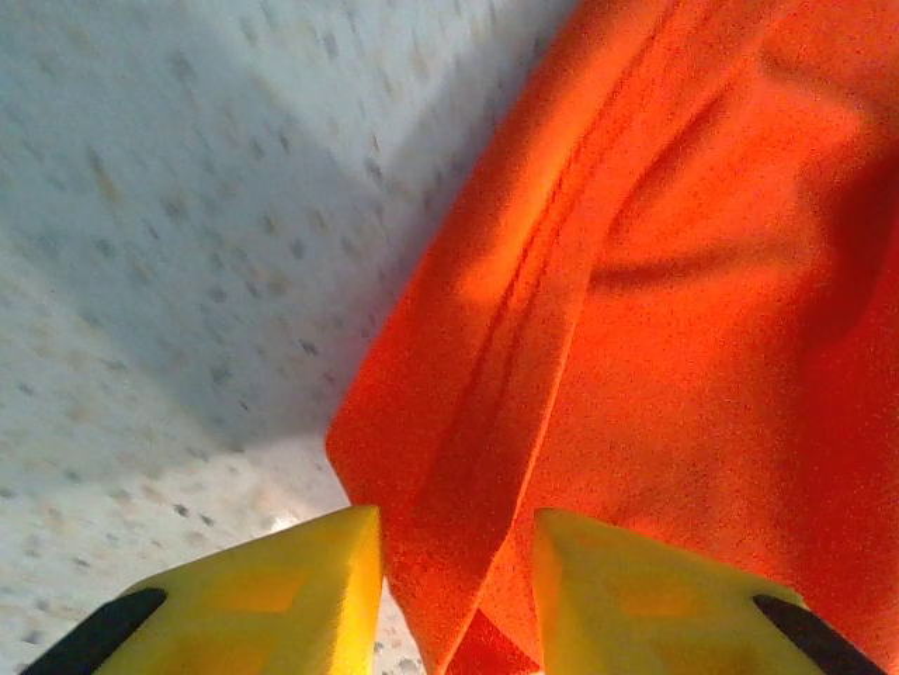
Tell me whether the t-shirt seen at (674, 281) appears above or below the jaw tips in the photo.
Above.

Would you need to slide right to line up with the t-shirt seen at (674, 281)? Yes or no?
Yes.

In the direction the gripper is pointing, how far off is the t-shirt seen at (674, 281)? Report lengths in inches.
2.0

